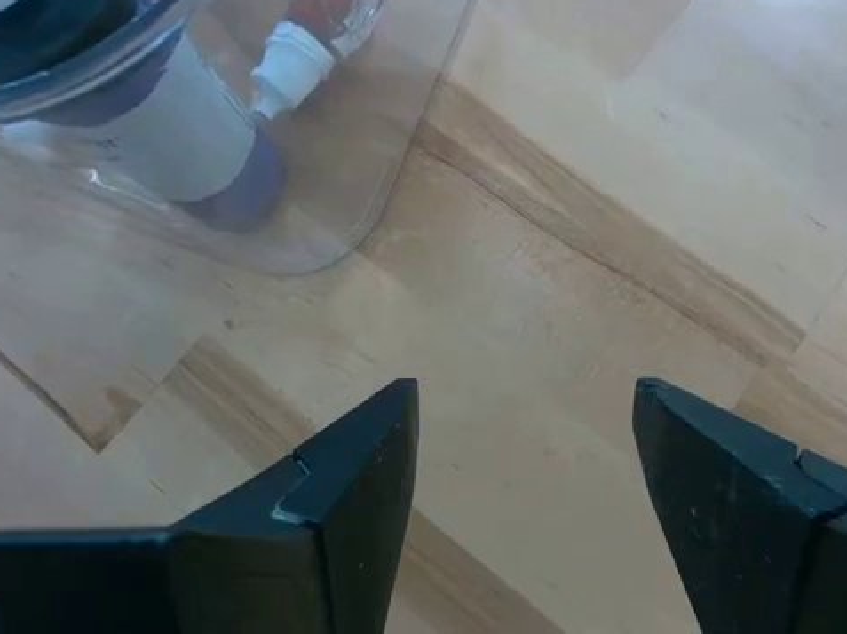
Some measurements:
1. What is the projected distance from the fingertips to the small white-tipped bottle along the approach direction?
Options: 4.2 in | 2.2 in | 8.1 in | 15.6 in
4.2 in
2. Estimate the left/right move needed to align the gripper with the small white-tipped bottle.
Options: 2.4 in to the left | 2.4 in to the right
2.4 in to the left
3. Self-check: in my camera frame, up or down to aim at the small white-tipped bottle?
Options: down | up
up
